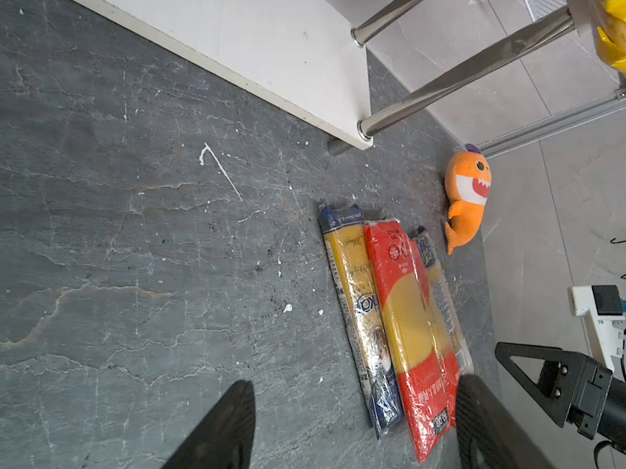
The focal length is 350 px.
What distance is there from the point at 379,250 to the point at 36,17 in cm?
40.7

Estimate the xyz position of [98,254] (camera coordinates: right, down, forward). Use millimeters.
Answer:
(-168, 13, 306)

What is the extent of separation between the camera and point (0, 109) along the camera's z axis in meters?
0.28

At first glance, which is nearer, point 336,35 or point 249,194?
point 249,194

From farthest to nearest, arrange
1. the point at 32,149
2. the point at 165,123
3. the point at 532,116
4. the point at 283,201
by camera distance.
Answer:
the point at 532,116
the point at 283,201
the point at 165,123
the point at 32,149

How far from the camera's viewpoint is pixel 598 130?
76.5cm

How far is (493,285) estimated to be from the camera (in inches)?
35.01

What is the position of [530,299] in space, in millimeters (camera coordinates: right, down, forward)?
(541, 150, 809)

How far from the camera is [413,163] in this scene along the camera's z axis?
70.5 centimetres

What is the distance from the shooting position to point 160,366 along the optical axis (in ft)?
1.05

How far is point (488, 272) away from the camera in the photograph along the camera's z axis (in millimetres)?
907

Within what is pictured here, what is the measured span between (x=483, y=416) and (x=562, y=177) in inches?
38.10

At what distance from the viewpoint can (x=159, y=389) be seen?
0.32 m

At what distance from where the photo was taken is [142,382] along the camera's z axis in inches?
12.20

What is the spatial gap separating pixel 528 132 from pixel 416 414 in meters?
0.79

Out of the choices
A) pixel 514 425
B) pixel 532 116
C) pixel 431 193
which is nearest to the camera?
pixel 514 425

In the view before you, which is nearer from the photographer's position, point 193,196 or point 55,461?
point 55,461

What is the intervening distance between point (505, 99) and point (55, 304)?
920 mm

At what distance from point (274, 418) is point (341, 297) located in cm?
14.9

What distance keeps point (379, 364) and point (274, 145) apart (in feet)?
0.98

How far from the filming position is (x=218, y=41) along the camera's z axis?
34.2 cm

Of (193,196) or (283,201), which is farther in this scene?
(283,201)

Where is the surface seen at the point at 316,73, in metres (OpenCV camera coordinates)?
(0.007, -0.196, 0.436)
